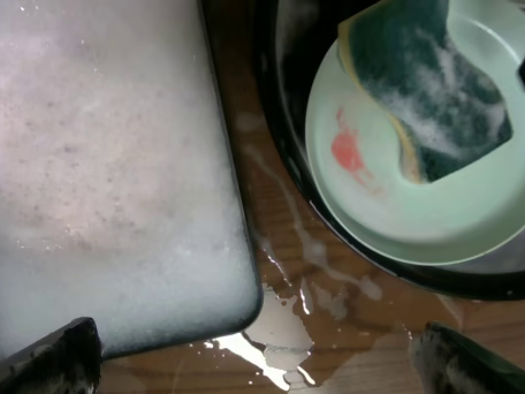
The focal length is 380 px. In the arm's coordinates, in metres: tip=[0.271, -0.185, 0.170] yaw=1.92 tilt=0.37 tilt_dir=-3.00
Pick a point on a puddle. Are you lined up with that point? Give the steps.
Puddle: pixel (280, 334)
Going straight down, the gripper lands at: (240, 238)
Gap right in the picture ≈ 0.032 m
Gap up in the picture ≈ -0.080 m
Picture right, in the arm's axes = (cos(yaw), sin(yaw)) = (cos(1.92), sin(1.92)) = (-0.342, 0.940)
Picture up, in the arm's axes = (-sin(yaw), cos(yaw)) = (-0.940, -0.342)
Move = gap right × picture right + gap up × picture up = 0.032 × (-0.342, 0.940) + (-0.080) × (-0.940, -0.342) = (0.064, 0.057) m
Target = tip + move = (0.271, -0.185) + (0.064, 0.057) = (0.335, -0.128) m
Length of the move = √(0.064² + 0.057²) = 0.086 m
Lined up (within 0.02 m)? 0.086 ≥ 0.02, so no
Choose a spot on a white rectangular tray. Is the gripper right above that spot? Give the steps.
White rectangular tray: pixel (73, 173)
Going straight down, the gripper lands at: (240, 238)
Gap right in the picture ≈ -0.110 m
Gap up in the picture ≈ 0.040 m
Picture right, in the arm's axes = (cos(yaw), sin(yaw)) = (cos(1.92), sin(1.92)) = (-0.342, 0.940)
Picture up, in the arm's axes = (-sin(yaw), cos(yaw)) = (-0.940, -0.342)
Move = gap right × picture right + gap up × picture up = -0.110 × (-0.342, 0.940) + 0.040 × (-0.940, -0.342) = (0.000, -0.117) m
Target = tip + move = (0.271, -0.185) + (0.000, -0.117) = (0.271, -0.302) m
Length of the move = √(0.000² + (-0.117)²) = 0.117 m
Lined up (within 0.02 m)? 0.117 ≥ 0.02, so no
